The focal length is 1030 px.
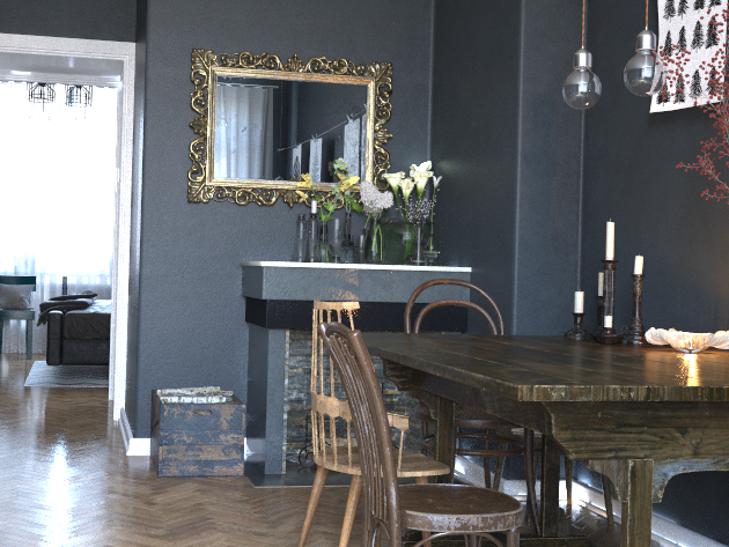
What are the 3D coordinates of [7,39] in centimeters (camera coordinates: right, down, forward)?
(-209, -137, 588)

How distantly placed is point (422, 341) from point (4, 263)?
8001 millimetres

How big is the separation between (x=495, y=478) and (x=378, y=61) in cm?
228

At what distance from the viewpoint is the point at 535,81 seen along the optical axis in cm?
439

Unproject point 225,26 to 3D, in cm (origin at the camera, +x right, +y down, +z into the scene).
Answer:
(-70, -125, 513)

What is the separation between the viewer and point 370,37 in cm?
534

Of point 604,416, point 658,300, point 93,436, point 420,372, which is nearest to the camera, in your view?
point 604,416

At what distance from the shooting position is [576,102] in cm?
300

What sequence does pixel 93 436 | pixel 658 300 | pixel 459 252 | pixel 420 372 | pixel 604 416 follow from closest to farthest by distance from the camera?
1. pixel 604 416
2. pixel 420 372
3. pixel 658 300
4. pixel 459 252
5. pixel 93 436

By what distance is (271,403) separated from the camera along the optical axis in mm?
4651

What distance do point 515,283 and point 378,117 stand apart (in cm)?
141

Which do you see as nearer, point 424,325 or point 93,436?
point 424,325

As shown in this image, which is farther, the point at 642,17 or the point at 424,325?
the point at 424,325

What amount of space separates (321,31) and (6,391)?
3.72 m

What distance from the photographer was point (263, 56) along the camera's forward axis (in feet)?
17.0

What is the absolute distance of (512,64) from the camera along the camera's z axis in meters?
4.45

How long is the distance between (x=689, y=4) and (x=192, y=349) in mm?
2811

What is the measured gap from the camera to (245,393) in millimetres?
5176

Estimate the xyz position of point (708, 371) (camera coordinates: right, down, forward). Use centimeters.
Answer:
(81, 23, 248)

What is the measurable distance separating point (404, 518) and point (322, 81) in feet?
10.9

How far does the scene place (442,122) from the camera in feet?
17.3

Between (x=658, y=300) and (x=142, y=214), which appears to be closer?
(x=658, y=300)

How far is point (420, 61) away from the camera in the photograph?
5.41m
